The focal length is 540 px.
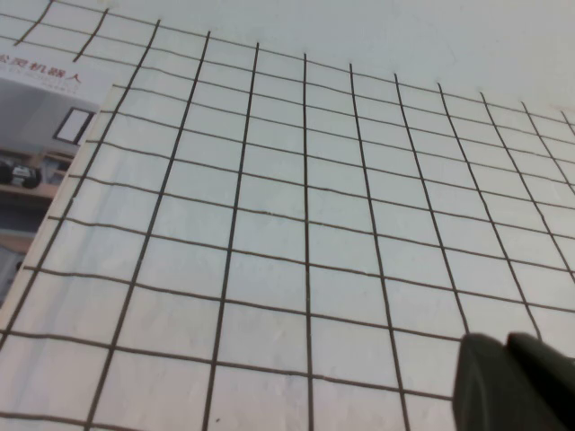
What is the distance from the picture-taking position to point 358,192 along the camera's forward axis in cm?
40.9

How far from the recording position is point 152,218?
0.34m

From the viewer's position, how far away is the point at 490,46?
1.836 feet

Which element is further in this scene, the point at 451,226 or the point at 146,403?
the point at 451,226

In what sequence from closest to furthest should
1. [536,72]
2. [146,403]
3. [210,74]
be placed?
[146,403], [210,74], [536,72]

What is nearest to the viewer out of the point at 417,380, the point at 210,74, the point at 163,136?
the point at 417,380

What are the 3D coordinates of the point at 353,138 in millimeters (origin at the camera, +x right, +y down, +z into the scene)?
(57, -75, 464)

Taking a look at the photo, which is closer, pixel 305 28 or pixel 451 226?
pixel 451 226

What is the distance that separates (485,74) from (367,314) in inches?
14.61

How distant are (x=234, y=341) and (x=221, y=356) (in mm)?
12

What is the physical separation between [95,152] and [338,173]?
17.7cm

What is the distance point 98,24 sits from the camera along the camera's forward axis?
0.50m

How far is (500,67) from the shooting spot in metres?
0.58

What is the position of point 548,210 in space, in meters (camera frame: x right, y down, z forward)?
(0.216, -0.014, 0.452)

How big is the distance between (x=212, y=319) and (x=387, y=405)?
0.333ft

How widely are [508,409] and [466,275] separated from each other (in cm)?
29.5

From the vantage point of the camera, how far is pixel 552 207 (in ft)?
1.50

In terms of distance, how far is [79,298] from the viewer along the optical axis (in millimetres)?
282

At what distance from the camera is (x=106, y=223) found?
1.065 feet

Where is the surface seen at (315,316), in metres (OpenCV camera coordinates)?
(0.017, 0.051, 0.312)

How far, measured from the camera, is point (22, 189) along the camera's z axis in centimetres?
32.7

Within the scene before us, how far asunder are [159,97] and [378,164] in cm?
18.4

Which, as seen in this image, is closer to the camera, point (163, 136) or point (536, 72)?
point (163, 136)
